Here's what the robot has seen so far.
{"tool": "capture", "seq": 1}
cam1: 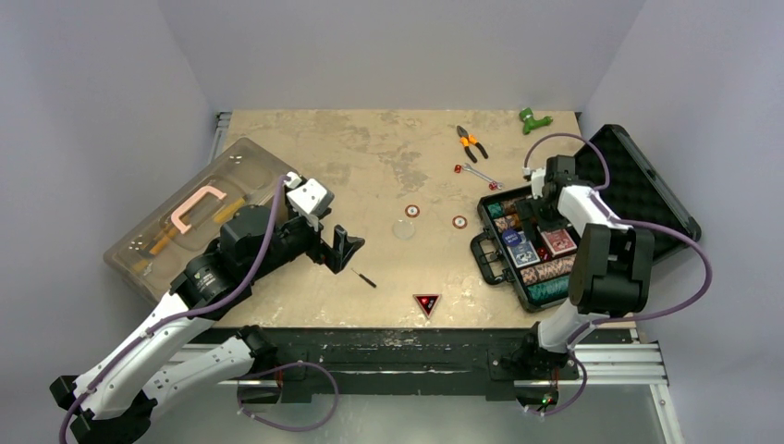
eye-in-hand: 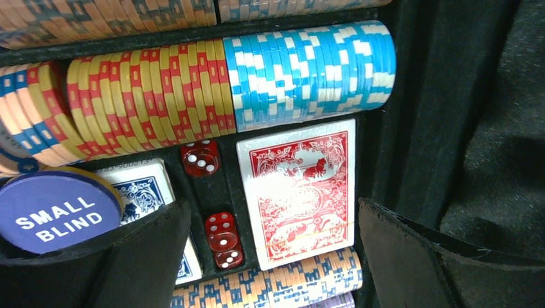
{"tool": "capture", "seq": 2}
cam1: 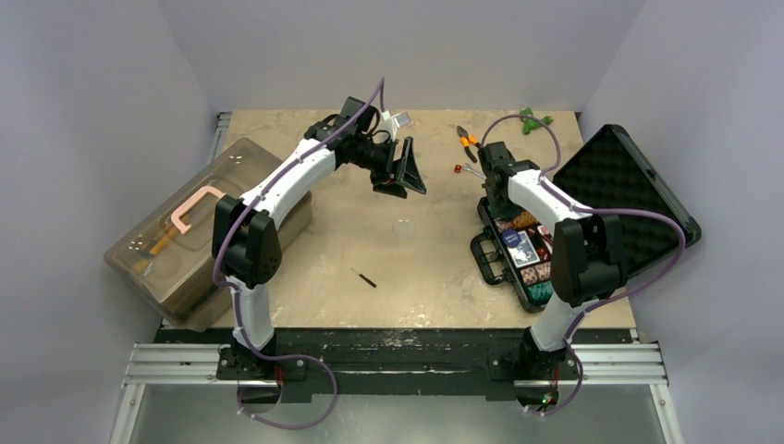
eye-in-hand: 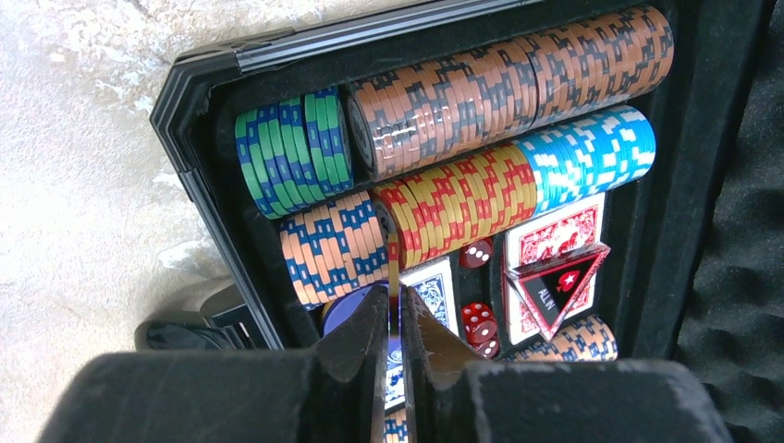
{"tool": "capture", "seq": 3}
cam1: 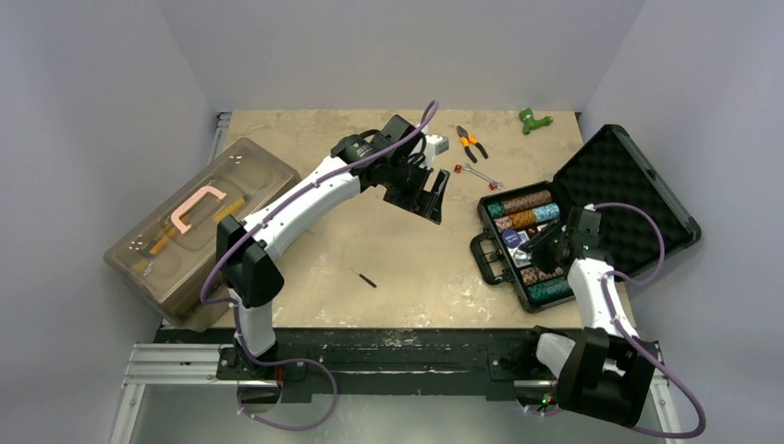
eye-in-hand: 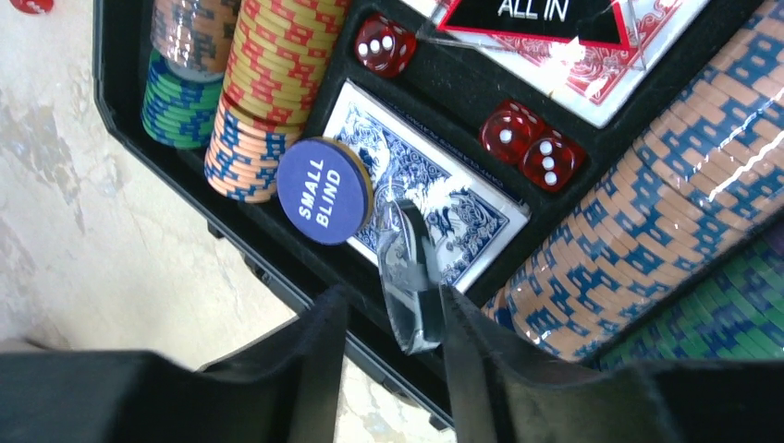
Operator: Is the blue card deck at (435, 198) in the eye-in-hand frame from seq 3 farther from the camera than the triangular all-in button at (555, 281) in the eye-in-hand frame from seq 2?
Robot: Nope
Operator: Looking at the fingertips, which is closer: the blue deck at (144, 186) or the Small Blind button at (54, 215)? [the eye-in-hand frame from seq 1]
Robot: The blue deck
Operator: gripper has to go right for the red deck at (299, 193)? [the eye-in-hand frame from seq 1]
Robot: Yep
